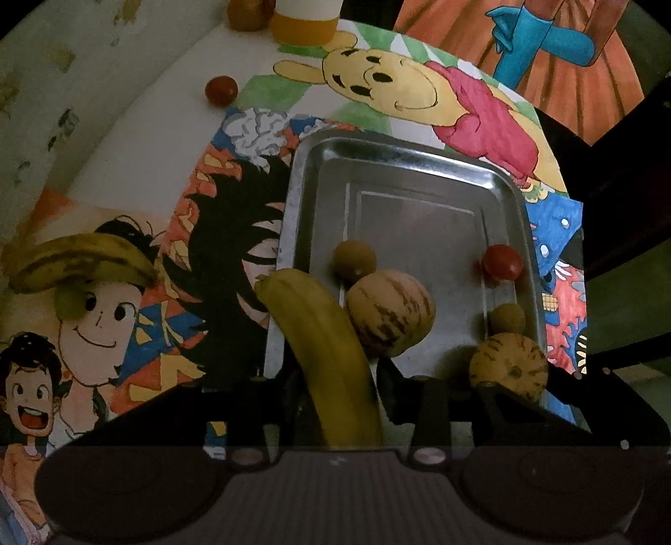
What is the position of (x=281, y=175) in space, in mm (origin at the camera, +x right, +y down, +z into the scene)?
(-44, -89, 227)

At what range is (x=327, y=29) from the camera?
0.914ft

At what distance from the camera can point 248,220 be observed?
0.210 meters

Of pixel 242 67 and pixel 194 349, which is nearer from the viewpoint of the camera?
pixel 194 349

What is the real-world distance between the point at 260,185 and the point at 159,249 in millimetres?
89

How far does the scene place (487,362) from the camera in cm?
16.4

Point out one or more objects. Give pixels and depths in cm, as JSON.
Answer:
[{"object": "banana", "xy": [327, 352], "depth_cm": 13.6}, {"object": "steel tray", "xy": [419, 167], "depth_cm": 24.9}]

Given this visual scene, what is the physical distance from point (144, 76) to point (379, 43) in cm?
30.0

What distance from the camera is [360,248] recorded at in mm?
192

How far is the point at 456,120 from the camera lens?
0.956 feet

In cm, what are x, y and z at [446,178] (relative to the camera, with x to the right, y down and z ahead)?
(9.6, -10.0, 25.2)

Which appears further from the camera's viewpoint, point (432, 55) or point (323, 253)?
point (432, 55)

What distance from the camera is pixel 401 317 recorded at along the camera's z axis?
0.157 metres

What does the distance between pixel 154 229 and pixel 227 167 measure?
7.4cm

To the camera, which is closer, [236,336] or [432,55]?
[236,336]

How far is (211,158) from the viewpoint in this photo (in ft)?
0.723

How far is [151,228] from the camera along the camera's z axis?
0.193 m

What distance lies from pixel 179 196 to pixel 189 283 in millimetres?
72
